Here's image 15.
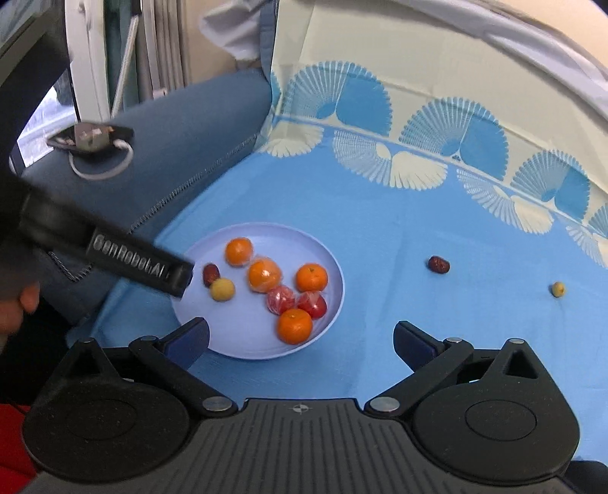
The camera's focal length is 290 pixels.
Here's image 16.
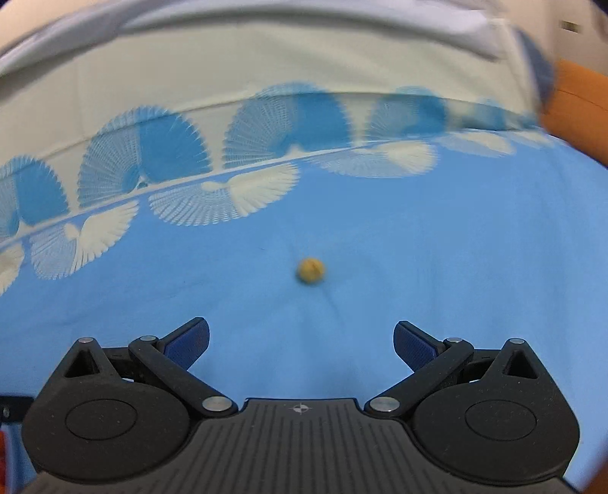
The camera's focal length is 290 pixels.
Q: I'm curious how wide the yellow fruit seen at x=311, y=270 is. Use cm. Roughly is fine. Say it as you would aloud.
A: three centimetres
